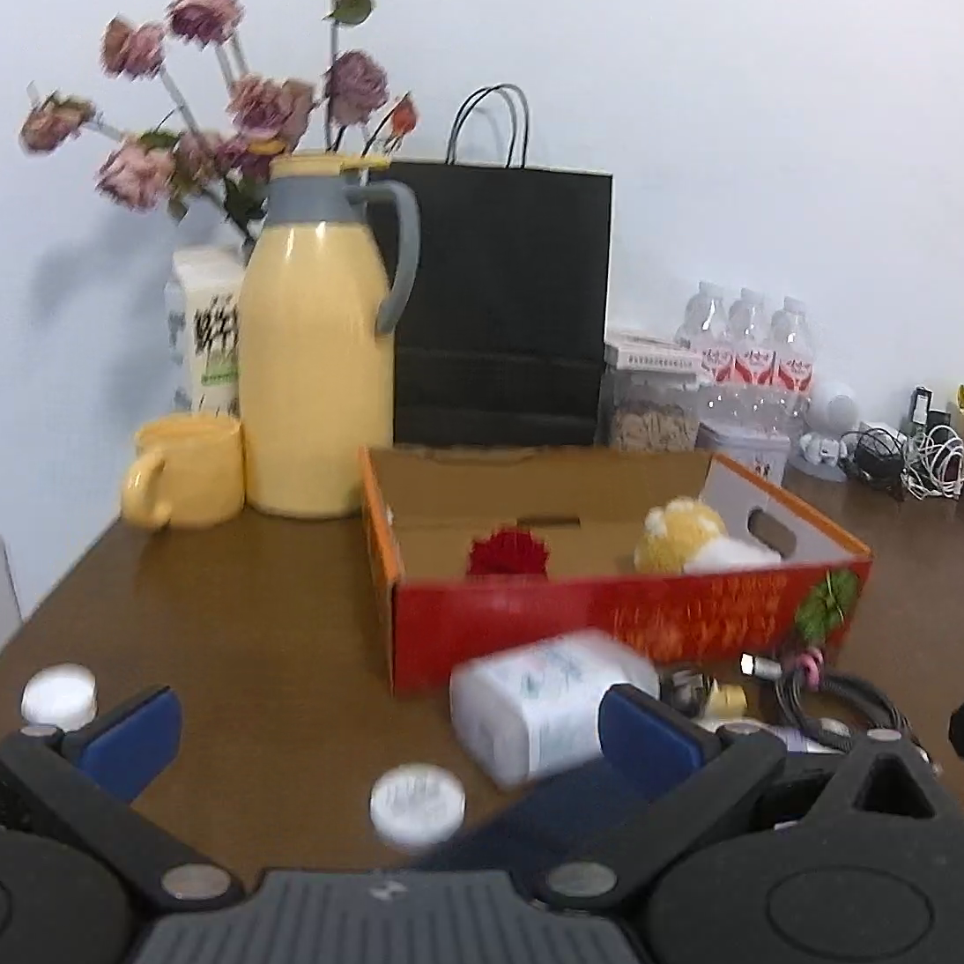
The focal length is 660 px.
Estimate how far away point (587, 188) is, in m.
0.583
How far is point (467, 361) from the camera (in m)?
0.669
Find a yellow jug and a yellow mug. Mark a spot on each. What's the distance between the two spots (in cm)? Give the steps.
Yellow jug: at (318, 311), depth ≈ 51.0 cm
Yellow mug: at (186, 474), depth ≈ 53.5 cm
Offset in the image plane ≈ 17.2 cm
Depth offset = 53.5 − 51.0 = 2.5 cm
Total distance = √(offset in the image plane² + depth offset²) = √(17.2² + 2.5²) = 17.4 cm
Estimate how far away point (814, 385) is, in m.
0.723
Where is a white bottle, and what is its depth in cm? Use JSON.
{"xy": [793, 343], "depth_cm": 70.9}
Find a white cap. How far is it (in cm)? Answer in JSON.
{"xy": [417, 804], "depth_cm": 26.8}
